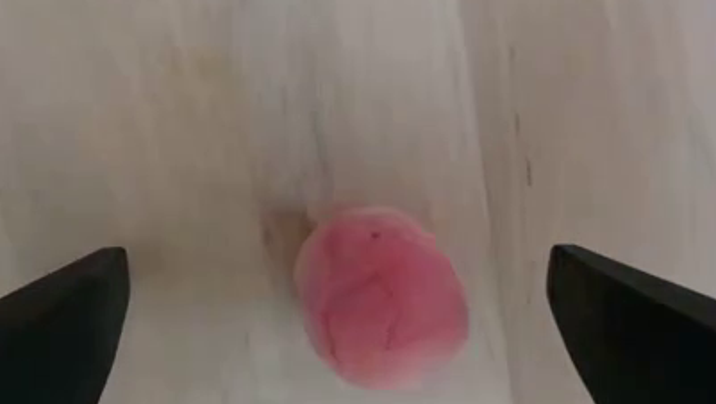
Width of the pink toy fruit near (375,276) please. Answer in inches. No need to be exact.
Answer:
1 in
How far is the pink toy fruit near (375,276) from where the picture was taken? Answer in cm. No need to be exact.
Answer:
10 cm
